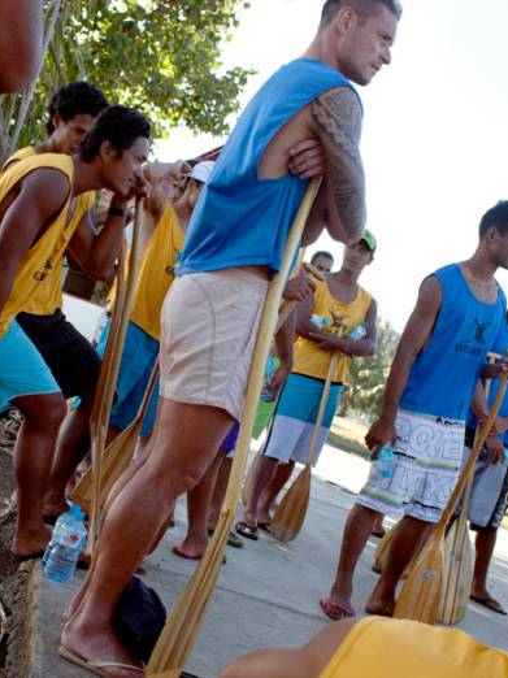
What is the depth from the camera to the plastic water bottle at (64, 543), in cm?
318.8
